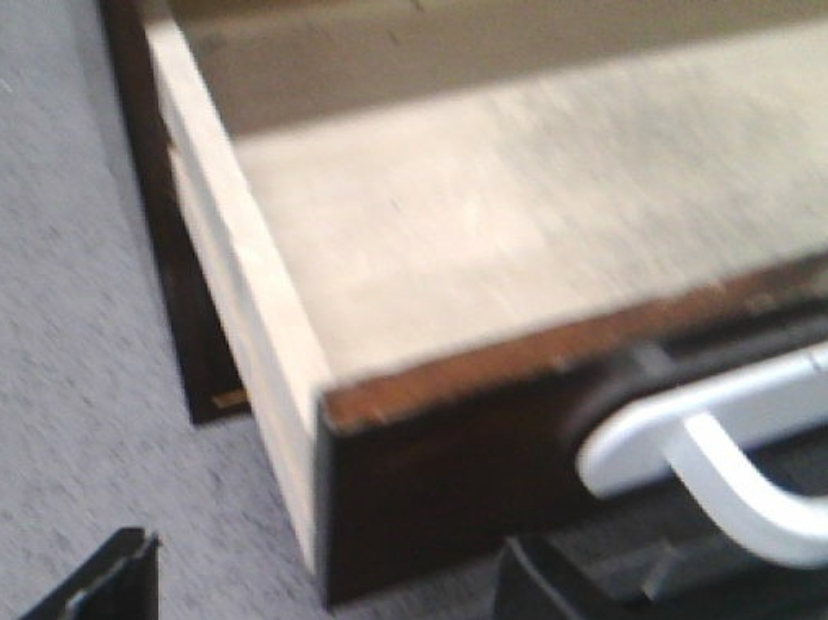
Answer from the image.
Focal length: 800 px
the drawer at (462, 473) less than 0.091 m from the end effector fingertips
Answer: yes
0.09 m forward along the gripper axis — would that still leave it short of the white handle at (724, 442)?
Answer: no
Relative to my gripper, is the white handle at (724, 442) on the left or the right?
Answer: Right, as far as I can tell.
